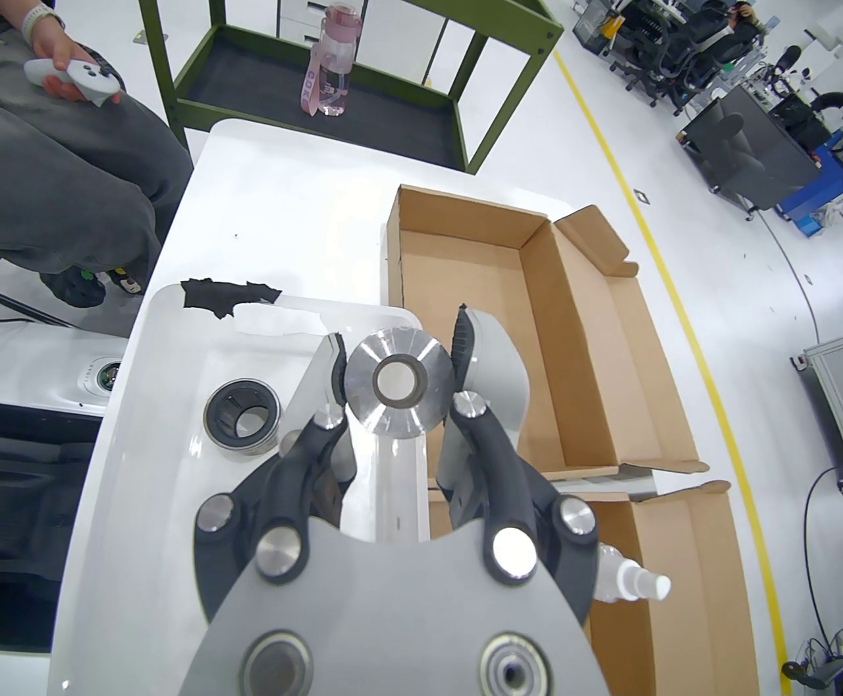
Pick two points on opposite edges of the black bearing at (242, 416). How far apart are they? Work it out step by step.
Physical span ≈ 5.2 cm
Opposite edges: (242, 379), (242, 450)
Span in the image = 450 − 379 = 71 px
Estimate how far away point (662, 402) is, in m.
0.461
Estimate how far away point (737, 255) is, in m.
2.210
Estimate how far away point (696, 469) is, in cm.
36.3
